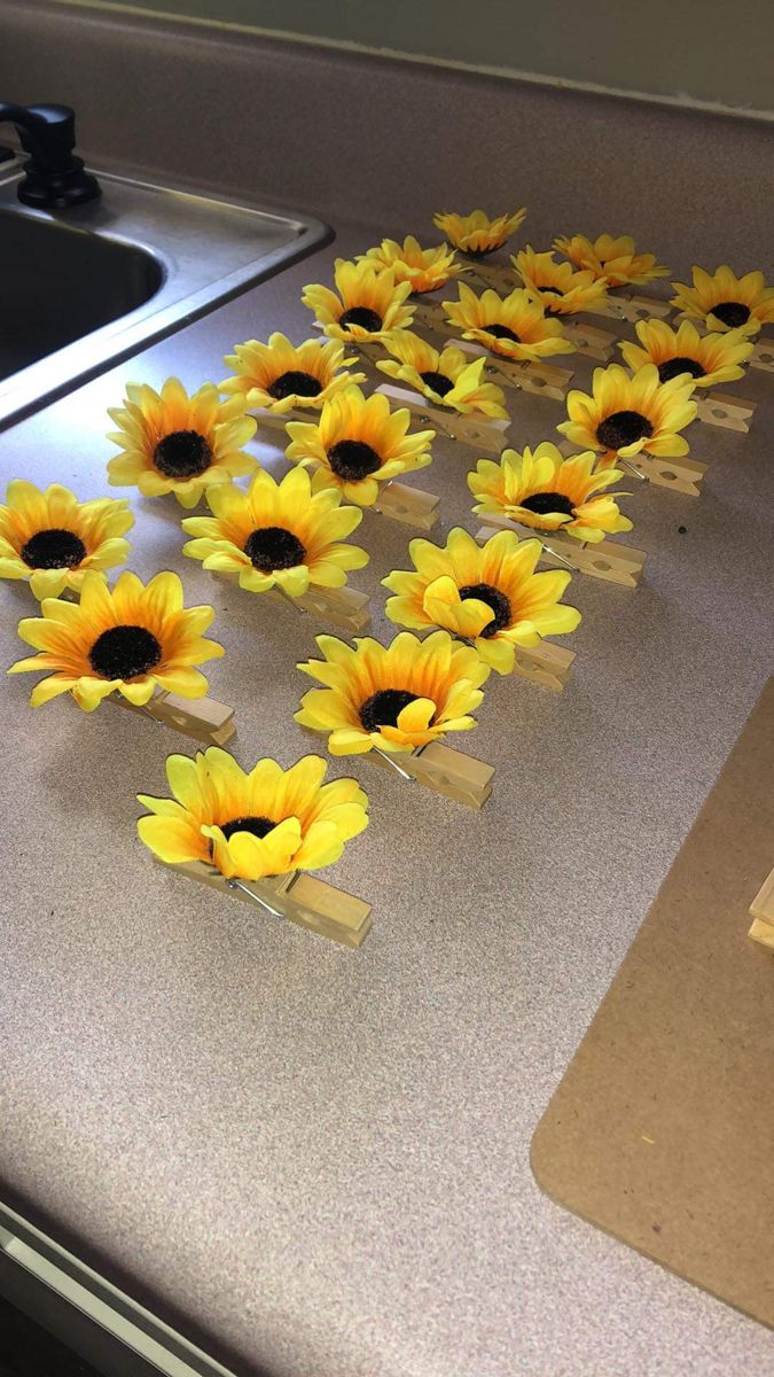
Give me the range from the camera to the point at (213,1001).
44.4 centimeters

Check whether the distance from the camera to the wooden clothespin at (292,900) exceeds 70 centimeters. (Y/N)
N

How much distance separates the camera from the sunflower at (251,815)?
46.4 centimeters

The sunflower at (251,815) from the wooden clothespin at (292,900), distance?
2.9 centimeters

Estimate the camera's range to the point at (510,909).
46.9 centimeters

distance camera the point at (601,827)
49.3 centimeters

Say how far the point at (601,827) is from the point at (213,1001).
14.1 centimeters

